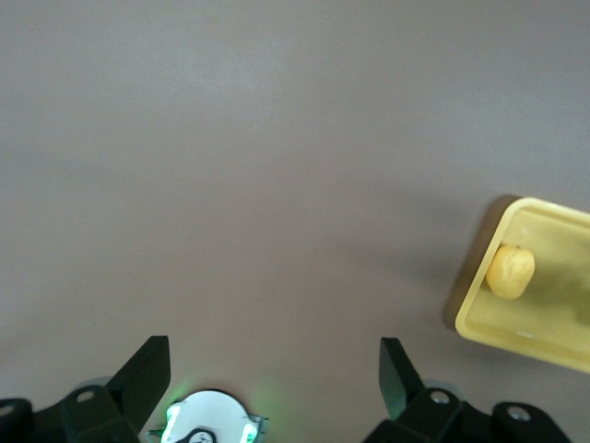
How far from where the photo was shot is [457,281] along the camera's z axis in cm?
58.3

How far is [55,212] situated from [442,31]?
0.683m

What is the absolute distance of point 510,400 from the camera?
2.057 feet

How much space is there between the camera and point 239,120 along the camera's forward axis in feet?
1.806

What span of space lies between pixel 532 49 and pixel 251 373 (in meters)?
0.685

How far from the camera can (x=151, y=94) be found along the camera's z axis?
1.814 ft

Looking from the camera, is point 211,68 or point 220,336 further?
point 220,336

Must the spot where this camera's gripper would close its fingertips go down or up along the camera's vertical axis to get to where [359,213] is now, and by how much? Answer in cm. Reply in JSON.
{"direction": "up", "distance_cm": 8.1}

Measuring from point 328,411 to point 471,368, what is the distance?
26.9cm

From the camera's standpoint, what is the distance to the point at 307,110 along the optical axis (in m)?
0.538

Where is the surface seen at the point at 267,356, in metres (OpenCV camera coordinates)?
(-0.055, 0.239, 0.651)

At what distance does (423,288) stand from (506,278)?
12.3 cm

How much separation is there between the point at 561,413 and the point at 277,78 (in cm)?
74.2

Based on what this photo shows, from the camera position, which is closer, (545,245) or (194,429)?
(545,245)

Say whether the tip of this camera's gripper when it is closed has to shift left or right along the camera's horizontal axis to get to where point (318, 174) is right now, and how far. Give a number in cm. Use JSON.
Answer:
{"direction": "right", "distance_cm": 4.3}

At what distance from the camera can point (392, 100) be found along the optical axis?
1.718 feet

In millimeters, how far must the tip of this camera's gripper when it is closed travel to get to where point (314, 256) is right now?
433

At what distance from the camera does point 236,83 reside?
53.7 centimetres

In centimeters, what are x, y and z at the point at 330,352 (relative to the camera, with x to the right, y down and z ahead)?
(5.8, 22.6, 63.7)

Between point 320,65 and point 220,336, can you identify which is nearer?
point 320,65

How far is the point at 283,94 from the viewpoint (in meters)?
0.535

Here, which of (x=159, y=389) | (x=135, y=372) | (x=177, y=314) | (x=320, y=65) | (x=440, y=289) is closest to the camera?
(x=135, y=372)

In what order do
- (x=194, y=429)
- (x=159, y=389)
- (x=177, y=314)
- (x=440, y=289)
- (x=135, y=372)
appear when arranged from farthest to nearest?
(x=194, y=429)
(x=177, y=314)
(x=440, y=289)
(x=159, y=389)
(x=135, y=372)

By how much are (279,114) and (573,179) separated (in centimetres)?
45.0

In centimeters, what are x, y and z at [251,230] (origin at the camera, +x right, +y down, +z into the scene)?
(-7.7, 0.8, 59.4)

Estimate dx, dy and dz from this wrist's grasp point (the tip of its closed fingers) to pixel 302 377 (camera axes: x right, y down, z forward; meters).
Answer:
(0.020, 0.216, 0.490)

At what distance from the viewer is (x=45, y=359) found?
0.700 meters
